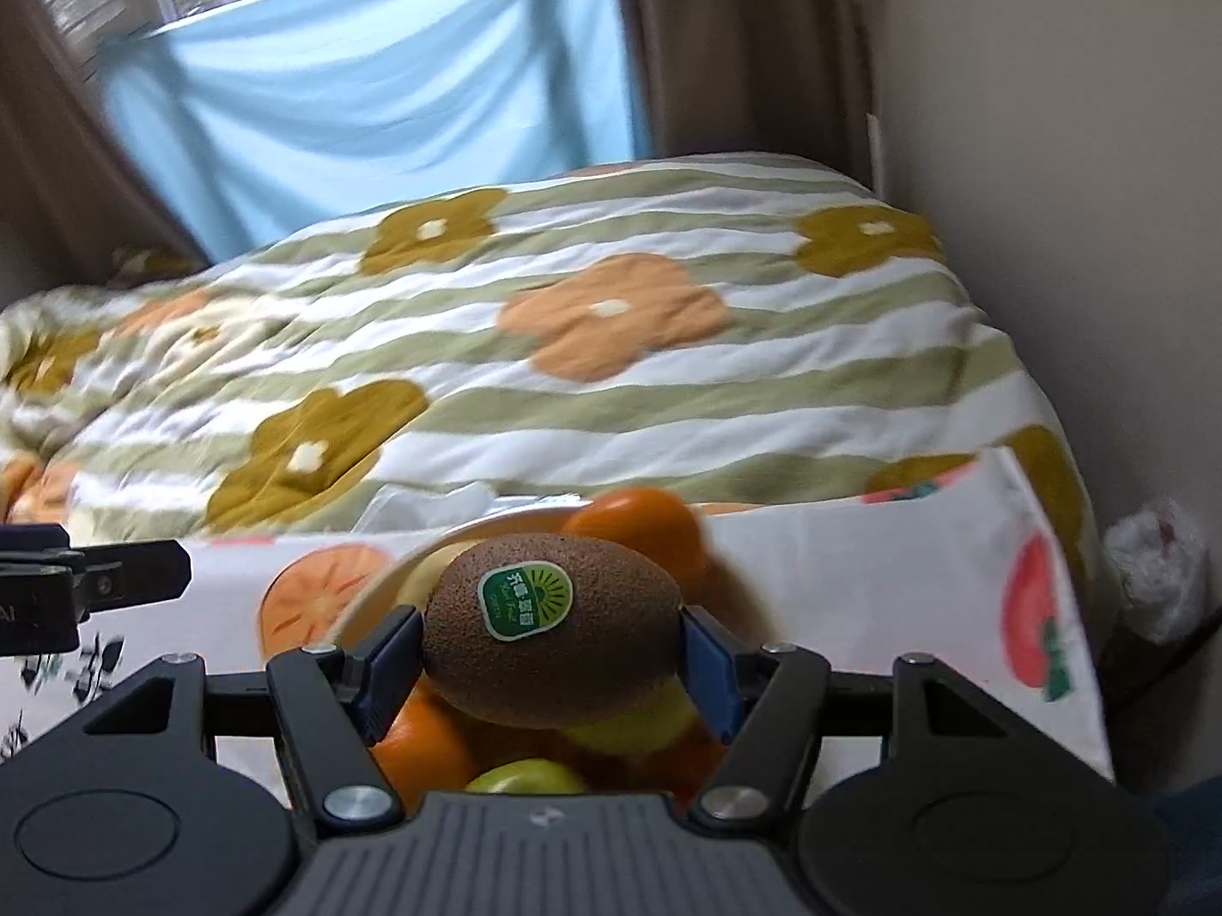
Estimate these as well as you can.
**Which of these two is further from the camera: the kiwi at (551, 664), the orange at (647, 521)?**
orange

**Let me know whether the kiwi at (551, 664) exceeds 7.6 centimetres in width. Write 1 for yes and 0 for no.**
0

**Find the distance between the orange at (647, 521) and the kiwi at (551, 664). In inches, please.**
4.6

